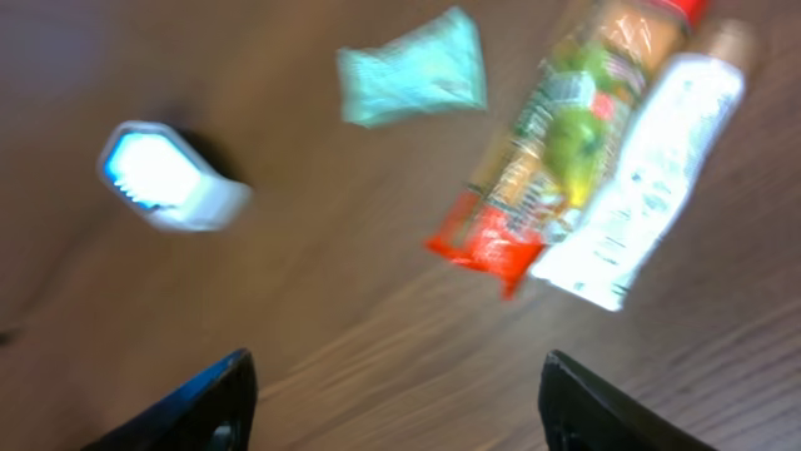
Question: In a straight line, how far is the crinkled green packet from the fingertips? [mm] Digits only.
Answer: 342

